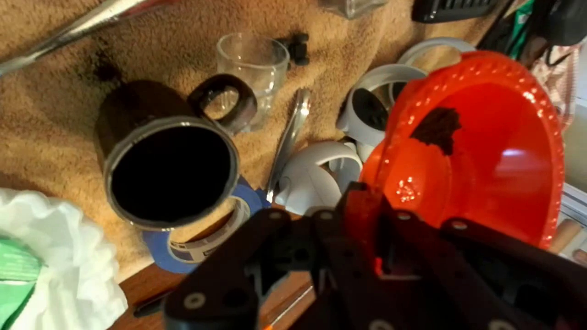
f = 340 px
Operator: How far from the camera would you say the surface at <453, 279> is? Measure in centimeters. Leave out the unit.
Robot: 8.4
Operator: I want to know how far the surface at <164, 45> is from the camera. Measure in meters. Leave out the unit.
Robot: 0.222
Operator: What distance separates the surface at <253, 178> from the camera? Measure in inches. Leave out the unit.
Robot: 13.1
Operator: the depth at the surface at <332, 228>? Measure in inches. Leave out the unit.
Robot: 4.6
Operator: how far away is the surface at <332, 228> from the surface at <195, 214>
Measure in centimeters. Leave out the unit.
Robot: 11.8
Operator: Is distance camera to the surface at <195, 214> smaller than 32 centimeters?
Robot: Yes.
